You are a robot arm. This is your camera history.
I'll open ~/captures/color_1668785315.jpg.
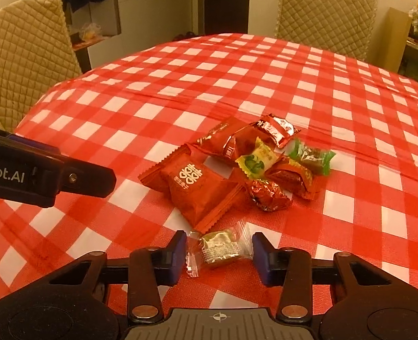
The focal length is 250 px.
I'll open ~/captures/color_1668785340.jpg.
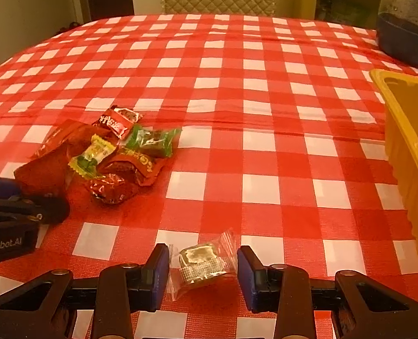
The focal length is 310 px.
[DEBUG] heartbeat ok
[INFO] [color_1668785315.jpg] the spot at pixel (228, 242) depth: 6 inches
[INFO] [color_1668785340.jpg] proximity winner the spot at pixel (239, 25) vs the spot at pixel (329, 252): the spot at pixel (329, 252)
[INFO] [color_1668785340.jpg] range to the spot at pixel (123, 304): 3 inches
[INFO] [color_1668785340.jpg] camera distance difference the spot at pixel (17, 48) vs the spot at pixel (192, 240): 72 inches
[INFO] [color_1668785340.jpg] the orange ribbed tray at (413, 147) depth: 7 inches
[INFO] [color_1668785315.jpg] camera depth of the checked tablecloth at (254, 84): 14 inches
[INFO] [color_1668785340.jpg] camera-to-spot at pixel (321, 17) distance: 43 inches
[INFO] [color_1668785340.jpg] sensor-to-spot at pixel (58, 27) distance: 99 inches
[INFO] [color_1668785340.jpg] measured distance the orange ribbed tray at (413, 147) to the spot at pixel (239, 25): 17 inches
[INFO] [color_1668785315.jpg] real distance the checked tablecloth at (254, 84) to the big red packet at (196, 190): 9 inches
